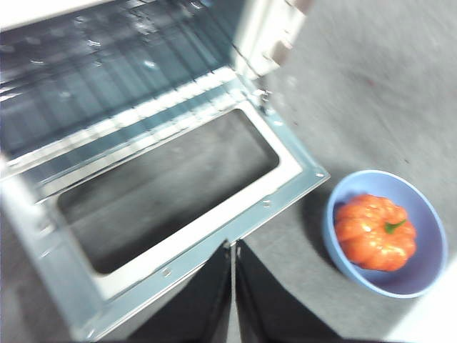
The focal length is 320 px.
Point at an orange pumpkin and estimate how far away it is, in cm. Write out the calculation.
Position in the image: (373, 228)
Edge pixels: (375, 196), (375, 269)
Apparent span = 269 - 196 = 73 px
Real span ≈ 7.9 cm
Depth = focal length × real span / apparent span = 320 × 7.9 / 73 = 34.6 cm
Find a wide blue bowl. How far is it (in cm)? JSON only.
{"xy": [410, 281], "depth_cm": 34.7}
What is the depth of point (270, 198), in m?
0.345
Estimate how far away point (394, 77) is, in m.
0.526
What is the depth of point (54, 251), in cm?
28.0
